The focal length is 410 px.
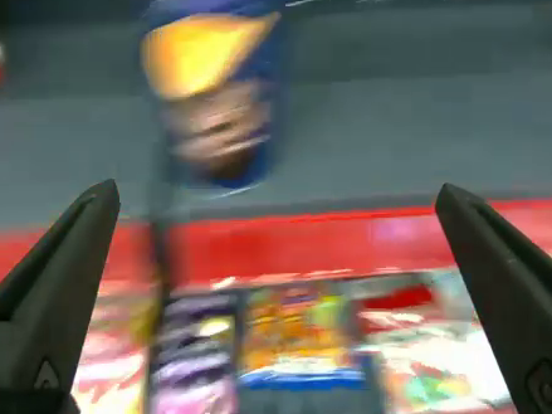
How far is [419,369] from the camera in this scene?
573 mm

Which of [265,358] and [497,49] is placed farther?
[265,358]

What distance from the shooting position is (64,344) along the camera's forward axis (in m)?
0.086

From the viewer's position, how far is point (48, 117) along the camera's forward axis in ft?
0.986

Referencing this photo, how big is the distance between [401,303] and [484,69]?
36.4 centimetres

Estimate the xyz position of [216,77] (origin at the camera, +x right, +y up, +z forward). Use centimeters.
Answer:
(-2.8, 6.1, 19.5)

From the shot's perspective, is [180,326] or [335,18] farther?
[180,326]

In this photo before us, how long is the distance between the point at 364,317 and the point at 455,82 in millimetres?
375

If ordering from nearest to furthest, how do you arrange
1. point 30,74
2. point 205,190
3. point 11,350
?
point 11,350 < point 205,190 < point 30,74

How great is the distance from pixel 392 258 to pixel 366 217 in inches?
1.27

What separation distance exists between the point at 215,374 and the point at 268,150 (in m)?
0.420

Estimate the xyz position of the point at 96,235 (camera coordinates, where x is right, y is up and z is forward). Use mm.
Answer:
(-48, -8, 107)

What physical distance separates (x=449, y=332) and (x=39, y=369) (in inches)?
24.05

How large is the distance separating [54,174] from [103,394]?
1.296ft

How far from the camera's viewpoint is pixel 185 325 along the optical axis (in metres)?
0.607

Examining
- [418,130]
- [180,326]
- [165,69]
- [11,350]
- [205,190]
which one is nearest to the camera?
[11,350]

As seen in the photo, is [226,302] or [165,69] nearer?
[165,69]

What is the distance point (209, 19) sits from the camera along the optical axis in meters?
0.179

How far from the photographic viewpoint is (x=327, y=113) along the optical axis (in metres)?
0.307

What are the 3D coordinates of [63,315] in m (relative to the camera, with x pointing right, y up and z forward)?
(-0.046, -0.023, 0.086)

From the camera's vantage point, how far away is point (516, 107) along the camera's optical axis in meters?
0.320

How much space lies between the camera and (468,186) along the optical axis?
251 mm

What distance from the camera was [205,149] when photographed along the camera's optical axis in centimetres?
22.4
